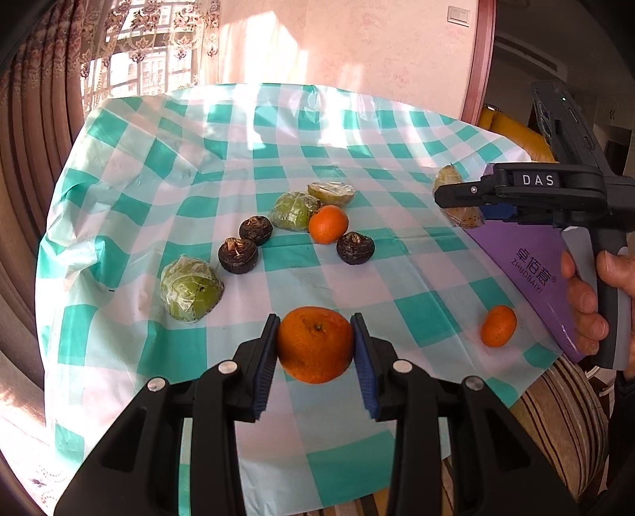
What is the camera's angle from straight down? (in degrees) 49°
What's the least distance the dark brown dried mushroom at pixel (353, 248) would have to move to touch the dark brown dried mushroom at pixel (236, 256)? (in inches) 3.2 in
